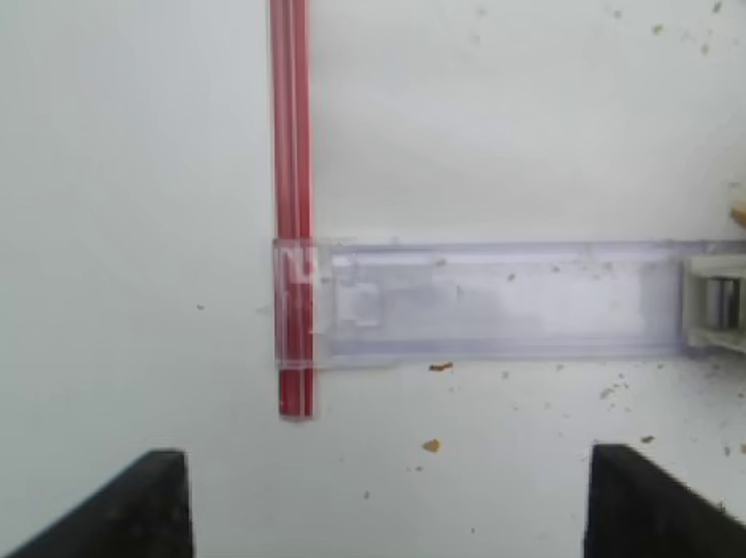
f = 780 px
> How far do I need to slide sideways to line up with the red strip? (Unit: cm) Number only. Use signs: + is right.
-2.6
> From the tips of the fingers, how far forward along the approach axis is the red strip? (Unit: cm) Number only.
11.9
